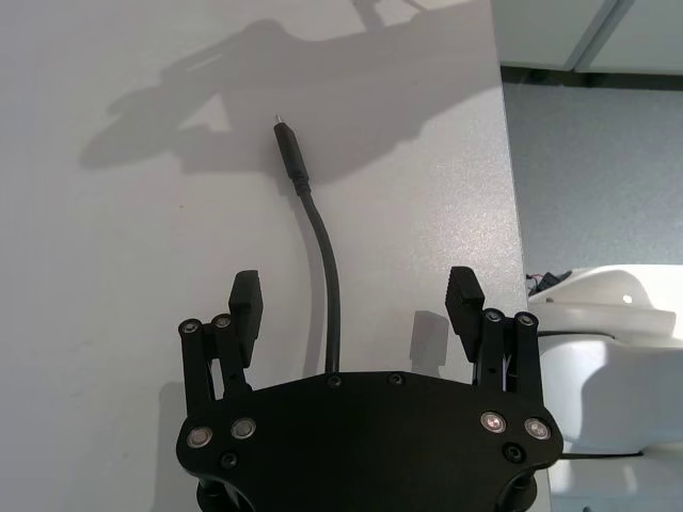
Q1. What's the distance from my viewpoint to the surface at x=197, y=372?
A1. It's about 13.4 cm away.

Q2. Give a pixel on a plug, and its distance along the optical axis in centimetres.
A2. x=287, y=155, 22.3 cm

